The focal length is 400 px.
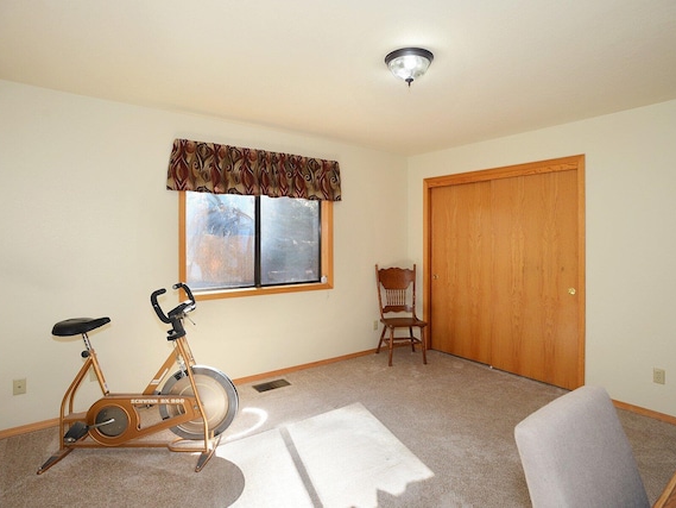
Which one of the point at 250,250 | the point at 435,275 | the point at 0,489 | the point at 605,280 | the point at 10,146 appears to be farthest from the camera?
the point at 435,275

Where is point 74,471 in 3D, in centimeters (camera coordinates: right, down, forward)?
(-153, 127, 236)

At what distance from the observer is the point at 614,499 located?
3.40ft

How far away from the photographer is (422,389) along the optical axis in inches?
142

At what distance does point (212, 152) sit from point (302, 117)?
85 cm

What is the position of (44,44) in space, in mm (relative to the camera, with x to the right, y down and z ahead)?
(-1603, -1144, 2220)

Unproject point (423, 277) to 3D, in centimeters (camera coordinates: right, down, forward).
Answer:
(105, 29, 486)

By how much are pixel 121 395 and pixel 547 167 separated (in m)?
3.86

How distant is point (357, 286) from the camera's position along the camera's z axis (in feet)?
15.1

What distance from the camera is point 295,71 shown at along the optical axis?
8.23 feet

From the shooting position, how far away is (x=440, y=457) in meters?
2.47

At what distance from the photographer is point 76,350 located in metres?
3.00

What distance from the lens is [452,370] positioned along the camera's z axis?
413 cm

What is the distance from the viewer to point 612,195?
10.6 feet

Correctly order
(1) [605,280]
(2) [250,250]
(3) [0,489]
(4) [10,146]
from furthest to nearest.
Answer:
(2) [250,250] → (1) [605,280] → (4) [10,146] → (3) [0,489]

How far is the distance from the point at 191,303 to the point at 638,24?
290 cm

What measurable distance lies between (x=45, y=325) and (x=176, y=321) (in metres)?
1.12

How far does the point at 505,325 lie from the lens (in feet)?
13.4

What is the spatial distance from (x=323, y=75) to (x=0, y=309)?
2.67 metres

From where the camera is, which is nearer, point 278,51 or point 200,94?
point 278,51

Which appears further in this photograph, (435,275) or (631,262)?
(435,275)

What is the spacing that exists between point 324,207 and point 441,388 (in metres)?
2.16
